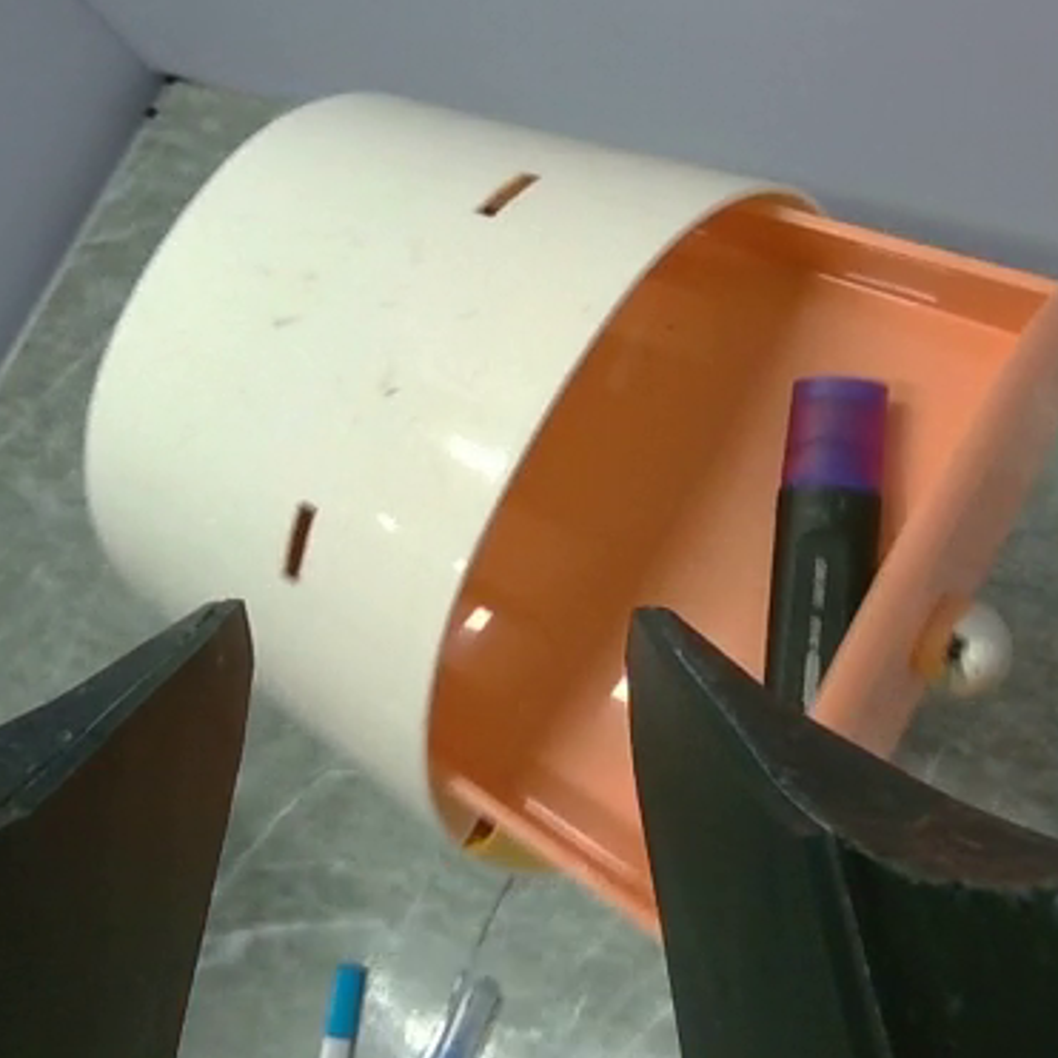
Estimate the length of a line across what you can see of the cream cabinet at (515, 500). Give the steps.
Actual size ≈ 27.6 cm
Endpoints: (101, 374), (1012, 651)
Size in pixels = sqrt((1012 - 101)^2 + (651 - 374)^2) = 952 px
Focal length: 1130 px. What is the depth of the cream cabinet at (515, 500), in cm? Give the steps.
Depth = focal length * actual size / size in pixels = 1130 * 27.6 / 952 = 32.8 cm
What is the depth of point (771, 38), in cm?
44.8
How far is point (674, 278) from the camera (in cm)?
35.7
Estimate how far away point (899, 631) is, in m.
0.237
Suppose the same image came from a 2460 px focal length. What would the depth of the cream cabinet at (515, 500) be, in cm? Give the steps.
Depth = focal length * actual size / size in pixels = 2460 * 27.6 / 952 = 71.3 cm
